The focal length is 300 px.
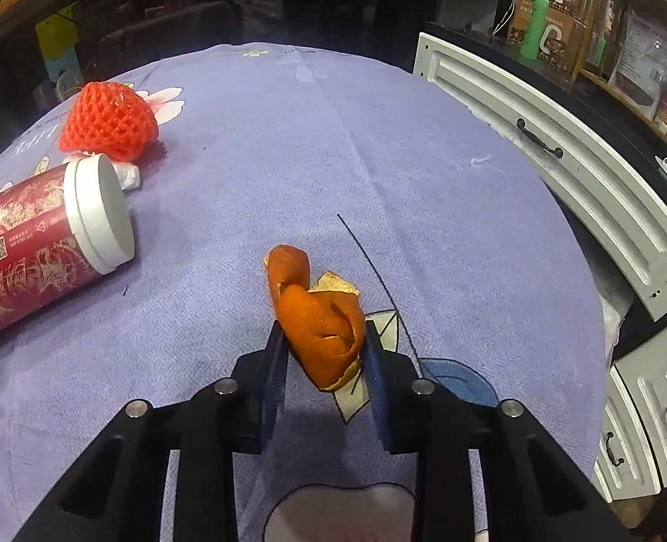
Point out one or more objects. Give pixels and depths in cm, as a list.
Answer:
- bench (274,133): 21.6 cm

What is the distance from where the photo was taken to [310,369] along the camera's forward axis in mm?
110

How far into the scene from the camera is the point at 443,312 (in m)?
0.138

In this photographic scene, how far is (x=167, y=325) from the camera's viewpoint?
0.127 m

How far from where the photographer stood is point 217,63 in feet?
1.077

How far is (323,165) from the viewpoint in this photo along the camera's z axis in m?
0.195

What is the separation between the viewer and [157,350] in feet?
0.391

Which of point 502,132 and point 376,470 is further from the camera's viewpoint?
point 502,132

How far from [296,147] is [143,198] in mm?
116

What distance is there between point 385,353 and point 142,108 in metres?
0.210

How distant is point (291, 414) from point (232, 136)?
0.668 feet

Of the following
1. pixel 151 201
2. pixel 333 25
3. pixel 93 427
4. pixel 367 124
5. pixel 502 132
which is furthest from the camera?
pixel 333 25

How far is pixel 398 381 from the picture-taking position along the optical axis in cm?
8.7

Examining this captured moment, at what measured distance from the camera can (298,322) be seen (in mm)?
106

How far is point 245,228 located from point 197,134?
12.4cm

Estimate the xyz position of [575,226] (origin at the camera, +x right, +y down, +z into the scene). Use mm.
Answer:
(503, -83, 475)

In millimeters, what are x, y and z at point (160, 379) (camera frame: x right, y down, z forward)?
(-76, 49, 112)

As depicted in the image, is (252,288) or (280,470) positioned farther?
(252,288)
